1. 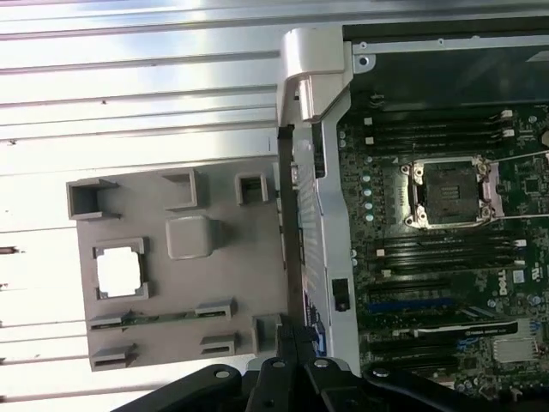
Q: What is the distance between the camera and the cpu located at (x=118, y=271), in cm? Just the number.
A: 34.9
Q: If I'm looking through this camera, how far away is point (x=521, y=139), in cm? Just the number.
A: 36.8
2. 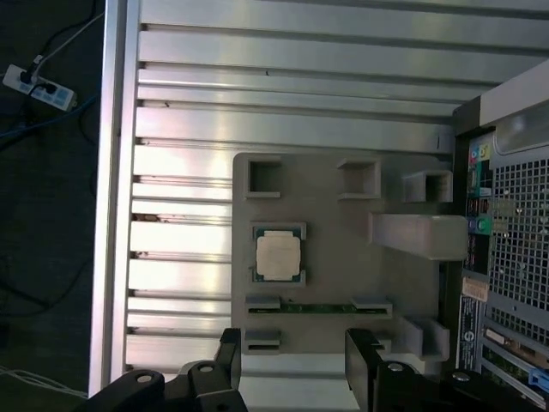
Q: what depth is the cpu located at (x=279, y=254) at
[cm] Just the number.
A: 33.5
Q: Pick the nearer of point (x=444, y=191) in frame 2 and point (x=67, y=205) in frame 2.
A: point (x=444, y=191) in frame 2
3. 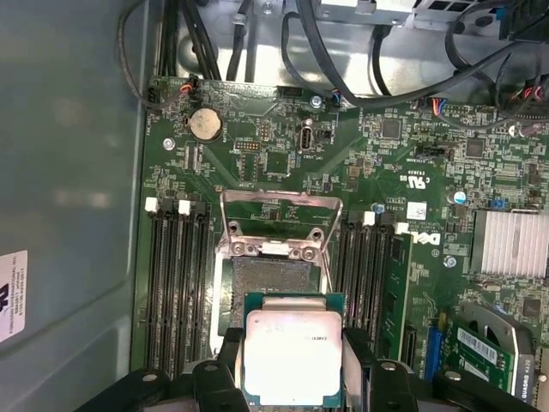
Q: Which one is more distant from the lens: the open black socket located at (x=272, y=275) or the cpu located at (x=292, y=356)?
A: open black socket
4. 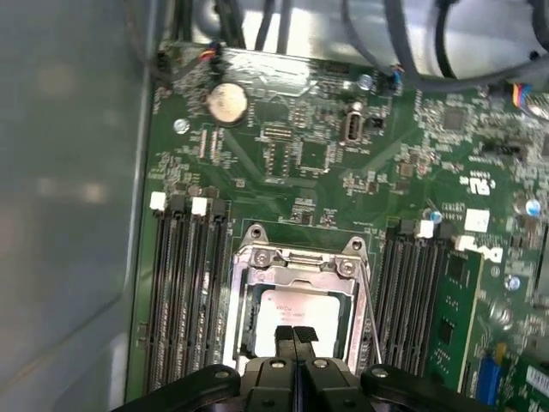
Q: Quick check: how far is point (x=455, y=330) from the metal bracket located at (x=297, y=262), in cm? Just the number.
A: 8.7
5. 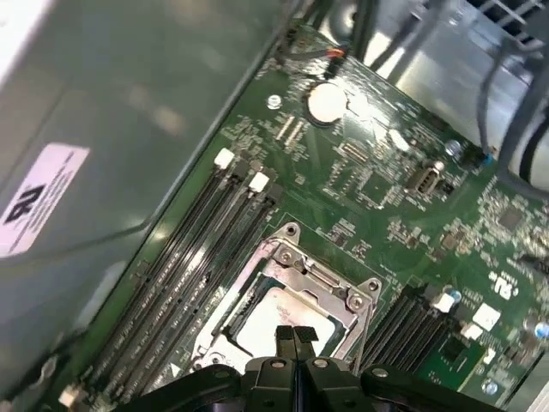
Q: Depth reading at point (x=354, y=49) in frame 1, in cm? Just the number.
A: 21.4
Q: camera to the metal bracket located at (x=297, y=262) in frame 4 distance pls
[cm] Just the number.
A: 18.5
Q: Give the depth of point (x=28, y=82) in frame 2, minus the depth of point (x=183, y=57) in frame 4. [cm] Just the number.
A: 93.1
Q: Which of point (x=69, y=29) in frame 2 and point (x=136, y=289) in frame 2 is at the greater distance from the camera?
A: point (x=69, y=29) in frame 2
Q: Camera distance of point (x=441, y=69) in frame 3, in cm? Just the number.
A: 24.1
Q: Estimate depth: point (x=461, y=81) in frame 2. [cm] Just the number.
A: 36.1
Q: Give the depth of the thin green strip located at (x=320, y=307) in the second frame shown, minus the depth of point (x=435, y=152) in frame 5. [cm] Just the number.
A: 15.8
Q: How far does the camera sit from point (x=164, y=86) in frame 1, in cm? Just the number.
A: 38.0
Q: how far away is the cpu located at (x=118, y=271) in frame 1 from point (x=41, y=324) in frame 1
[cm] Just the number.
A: 11.3
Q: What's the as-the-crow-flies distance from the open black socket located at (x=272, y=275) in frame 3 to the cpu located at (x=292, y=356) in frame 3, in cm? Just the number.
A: 8.0
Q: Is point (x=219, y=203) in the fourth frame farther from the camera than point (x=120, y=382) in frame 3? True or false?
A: True.
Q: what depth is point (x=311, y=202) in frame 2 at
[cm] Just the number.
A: 34.9
